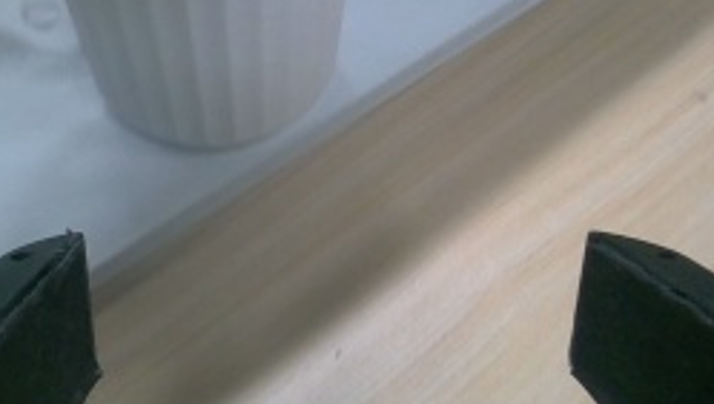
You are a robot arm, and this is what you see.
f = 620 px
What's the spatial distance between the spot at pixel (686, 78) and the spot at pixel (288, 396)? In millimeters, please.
around 197 millimeters
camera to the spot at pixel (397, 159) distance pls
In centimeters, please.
around 21.9 centimeters
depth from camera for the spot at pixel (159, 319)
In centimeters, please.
around 17.6 centimeters
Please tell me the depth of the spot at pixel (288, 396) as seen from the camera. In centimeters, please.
around 17.0 centimeters
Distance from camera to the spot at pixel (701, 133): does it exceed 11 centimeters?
yes
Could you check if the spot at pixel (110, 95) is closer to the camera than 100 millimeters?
no
